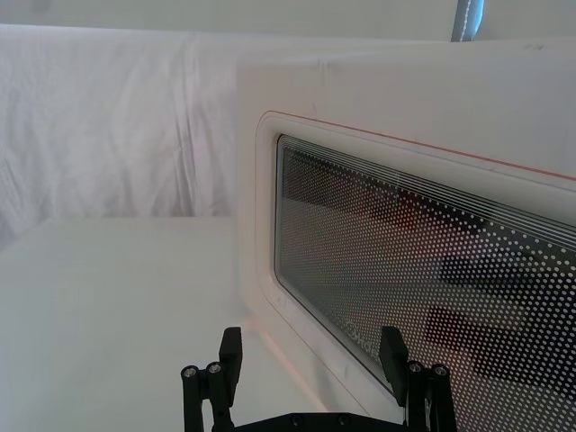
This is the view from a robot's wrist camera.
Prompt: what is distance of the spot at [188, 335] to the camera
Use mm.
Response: Close to 351 mm.

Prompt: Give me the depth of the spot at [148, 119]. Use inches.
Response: Its depth is about 24.6 in.

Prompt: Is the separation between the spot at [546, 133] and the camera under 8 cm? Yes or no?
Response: no

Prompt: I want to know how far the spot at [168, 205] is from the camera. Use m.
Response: It's 0.681 m away.

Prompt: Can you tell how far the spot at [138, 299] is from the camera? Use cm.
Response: Somewhere near 40.1 cm.

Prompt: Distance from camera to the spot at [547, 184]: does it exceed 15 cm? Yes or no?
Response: no

